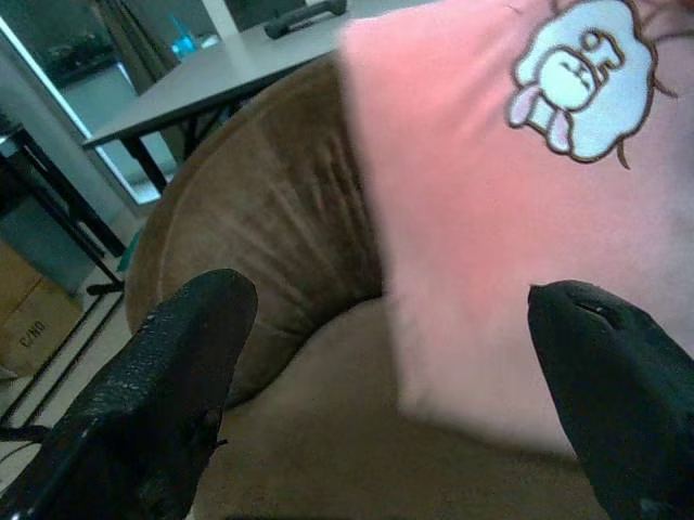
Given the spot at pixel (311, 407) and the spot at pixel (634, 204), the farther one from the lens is the spot at pixel (311, 407).
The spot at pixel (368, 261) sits 71.9 cm from the camera.
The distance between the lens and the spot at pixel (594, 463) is 7.8 cm.
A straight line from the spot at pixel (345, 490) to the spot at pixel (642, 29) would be 49.0 cm long.
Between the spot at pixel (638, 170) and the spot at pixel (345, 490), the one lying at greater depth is the spot at pixel (345, 490).
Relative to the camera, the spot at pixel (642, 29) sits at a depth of 23.1 cm.
